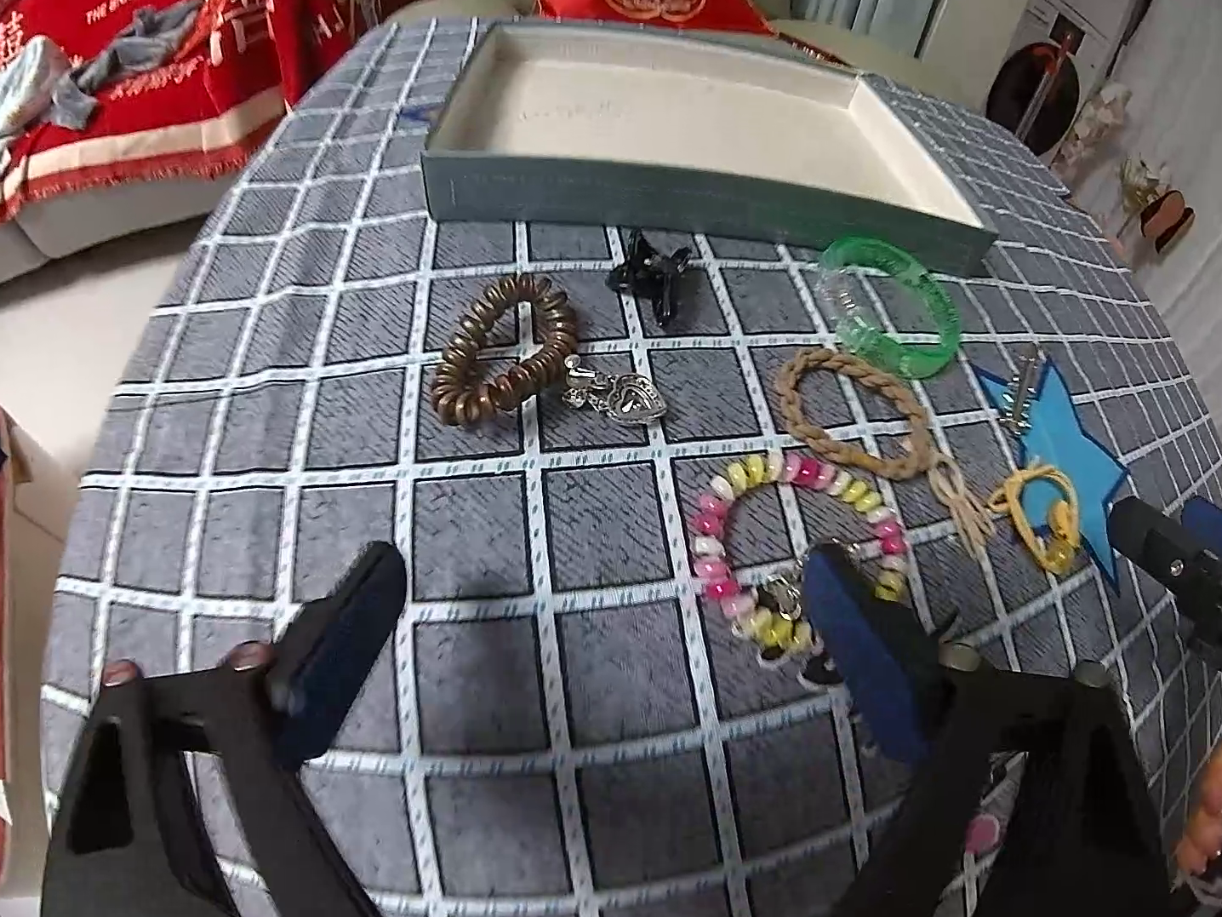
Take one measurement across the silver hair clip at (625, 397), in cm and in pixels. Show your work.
Real span ≈ 3.4 cm
Edge pixels: (565, 380), (666, 410)
Apparent span = sqrt((666 - 565)^2 + (410 - 380)^2) = 105 px
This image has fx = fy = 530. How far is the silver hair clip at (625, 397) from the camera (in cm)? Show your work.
Depth = focal length * real span / apparent span = 530 * 3.4 / 105 = 17.2 cm
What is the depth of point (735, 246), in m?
0.22
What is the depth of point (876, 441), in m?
0.17
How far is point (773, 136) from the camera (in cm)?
28.8
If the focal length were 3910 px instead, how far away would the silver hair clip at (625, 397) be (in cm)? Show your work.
Depth = focal length * real span / apparent span = 3910 * 3.4 / 105 = 126.6 cm
